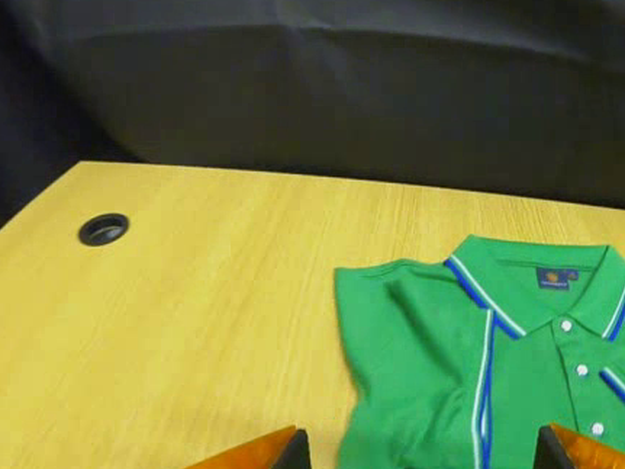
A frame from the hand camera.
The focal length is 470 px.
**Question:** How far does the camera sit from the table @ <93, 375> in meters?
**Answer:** 0.288 m

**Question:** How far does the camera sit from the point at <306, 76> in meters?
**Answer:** 0.446 m

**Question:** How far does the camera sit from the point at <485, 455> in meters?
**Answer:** 0.210 m

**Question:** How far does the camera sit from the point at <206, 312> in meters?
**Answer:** 0.345 m

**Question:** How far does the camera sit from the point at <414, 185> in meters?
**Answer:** 0.493 m

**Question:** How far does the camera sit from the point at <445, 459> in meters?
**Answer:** 0.210 m

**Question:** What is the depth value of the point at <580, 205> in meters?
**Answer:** 0.451 m

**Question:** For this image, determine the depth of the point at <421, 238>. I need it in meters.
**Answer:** 0.418 m

